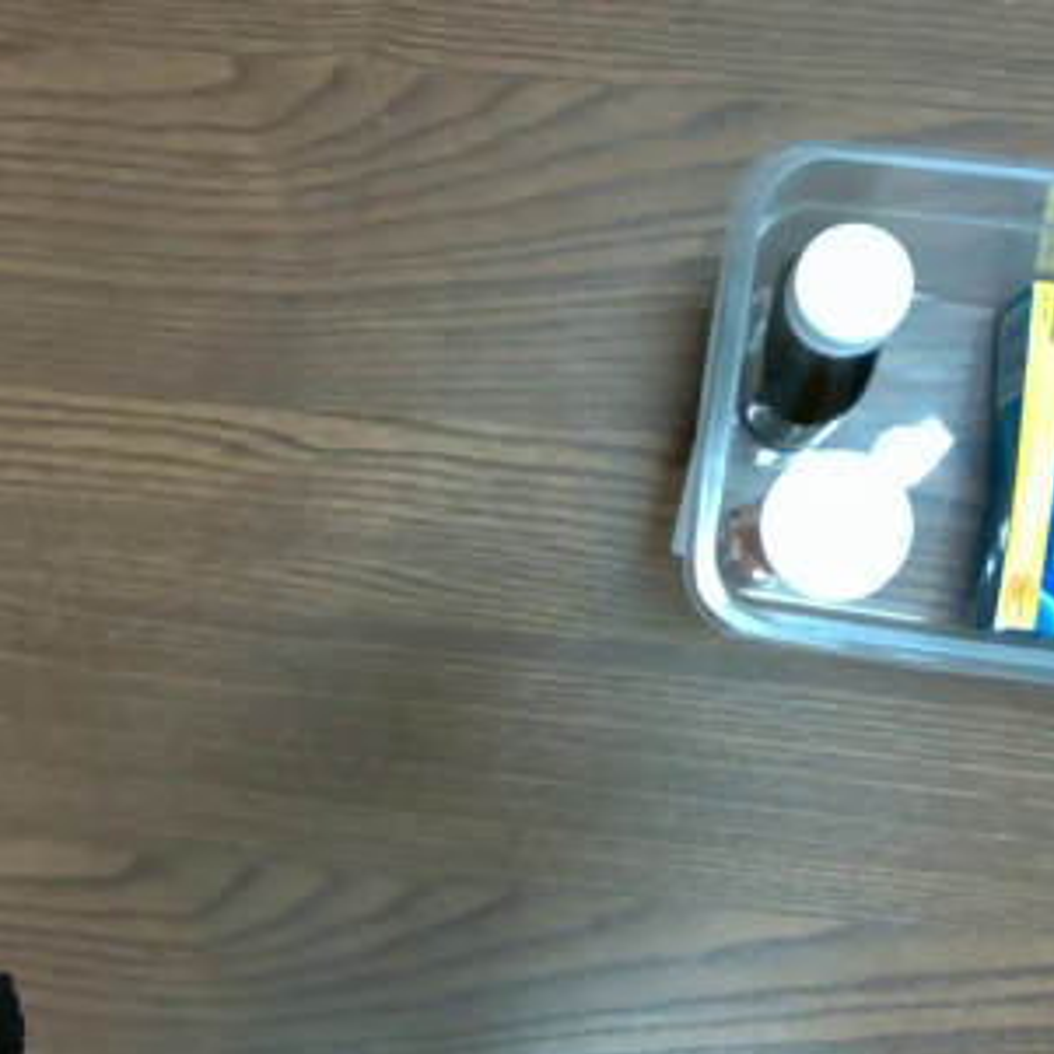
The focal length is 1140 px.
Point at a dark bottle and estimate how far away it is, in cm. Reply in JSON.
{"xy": [842, 302], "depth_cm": 28.2}
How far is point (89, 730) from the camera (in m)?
0.406
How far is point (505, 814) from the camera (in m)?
0.404
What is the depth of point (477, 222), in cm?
39.9
